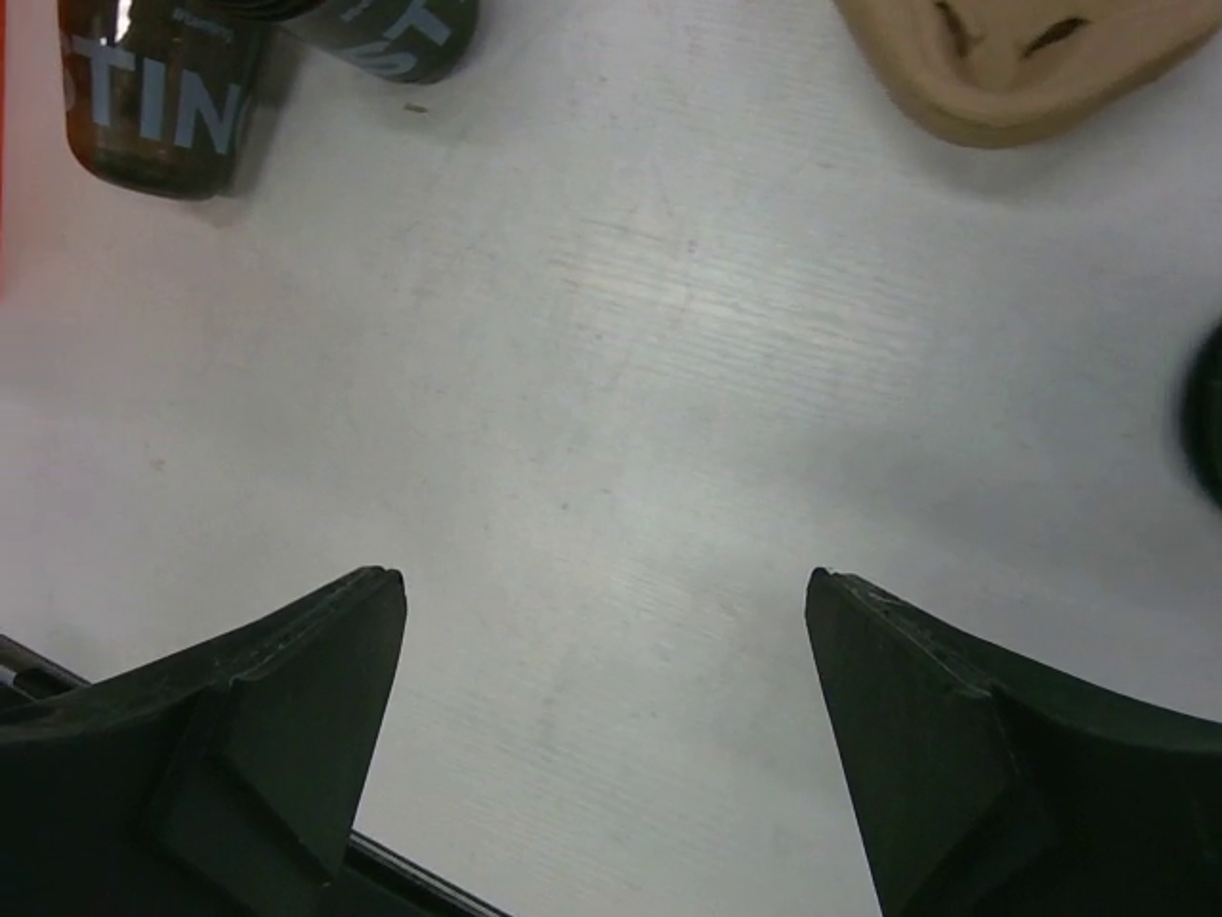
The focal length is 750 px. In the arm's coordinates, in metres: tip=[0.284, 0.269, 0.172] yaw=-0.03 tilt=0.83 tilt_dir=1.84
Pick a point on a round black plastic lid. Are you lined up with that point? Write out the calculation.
Round black plastic lid: at (1203, 392)
Going straight down, the gripper lands at: (721, 470)
Offset right in the picture: about 0.156 m
Offset up in the picture: about 0.033 m
Picture right, in the arm's axes = (cos(yaw), sin(yaw)) = (cos(-0.03), sin(-0.03)) = (1.000, -0.030)
Picture up, in the arm's axes = (-sin(yaw), cos(yaw)) = (0.030, 1.000)
Move = offset right * picture right + offset up * picture up = 0.156 * (1.000, -0.030) + 0.033 * (0.030, 1.000) = (0.157, 0.028) m
New position = tip + move = (0.284, 0.269) + (0.157, 0.028) = (0.441, 0.297) m
Distance to move = sqrt(0.157^2 + 0.028^2) = 0.159 m
Lined up (within 0.02 m)? 0.159 >= 0.02, so no
